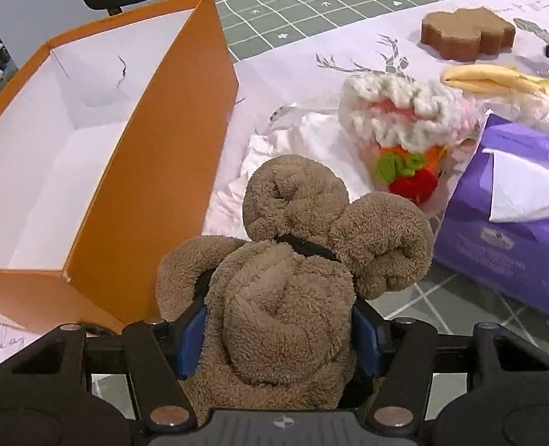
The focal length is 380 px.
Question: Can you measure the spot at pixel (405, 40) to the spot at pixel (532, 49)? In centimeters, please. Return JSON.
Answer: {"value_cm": 18}

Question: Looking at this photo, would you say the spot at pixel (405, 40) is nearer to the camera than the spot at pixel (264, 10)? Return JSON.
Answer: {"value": true}

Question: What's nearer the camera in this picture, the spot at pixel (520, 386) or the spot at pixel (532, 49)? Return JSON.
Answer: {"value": "spot at pixel (520, 386)"}

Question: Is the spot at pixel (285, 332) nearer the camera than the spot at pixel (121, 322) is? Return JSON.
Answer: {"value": true}

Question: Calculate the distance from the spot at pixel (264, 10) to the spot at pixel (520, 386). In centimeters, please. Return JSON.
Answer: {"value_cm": 56}

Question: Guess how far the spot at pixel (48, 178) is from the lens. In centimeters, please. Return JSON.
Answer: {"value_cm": 36}

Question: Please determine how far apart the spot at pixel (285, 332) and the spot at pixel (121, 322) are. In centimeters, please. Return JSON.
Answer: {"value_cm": 11}

